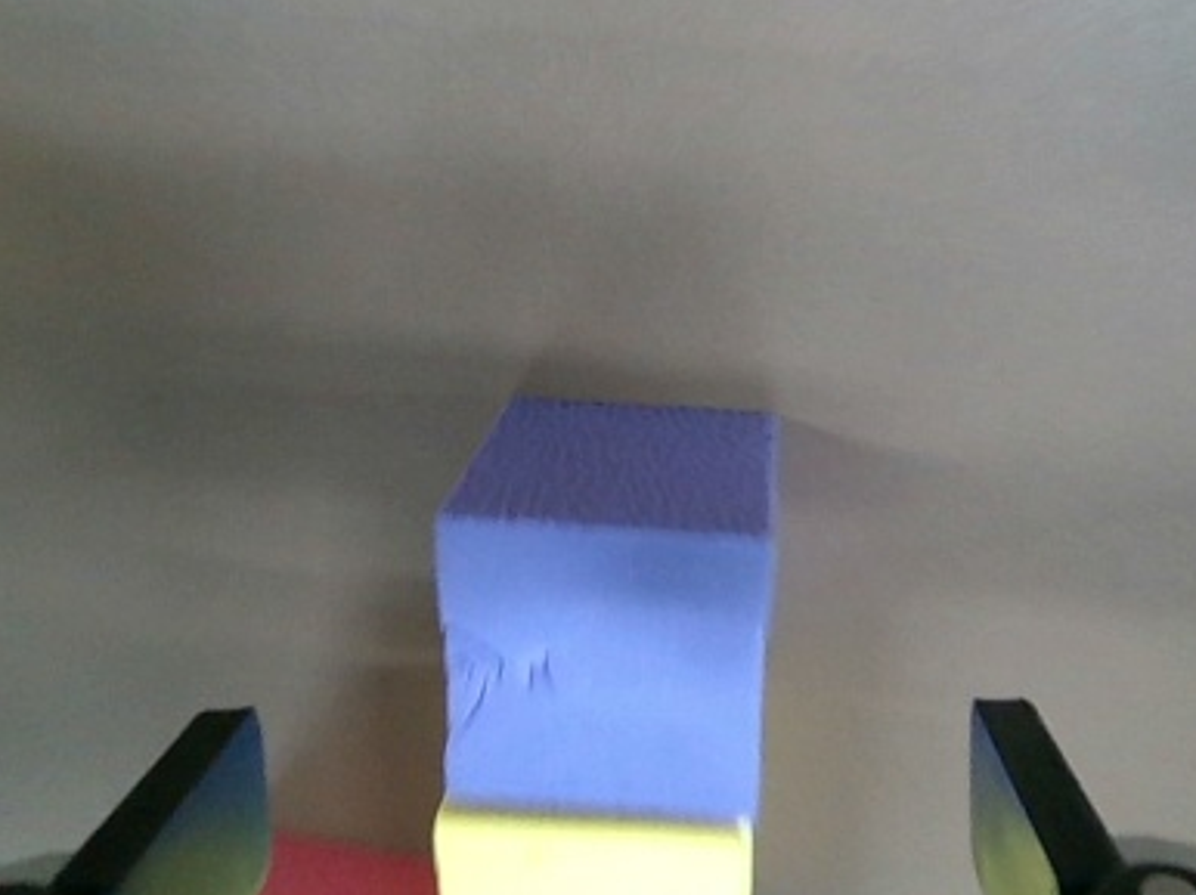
Prompt: what is distance of the blue block @ (605, 534) to the camera
Response: 20.6 cm

Prompt: 14 cm of clearance, enough for the blue block @ (605, 534)? Answer yes or no.
Response: yes

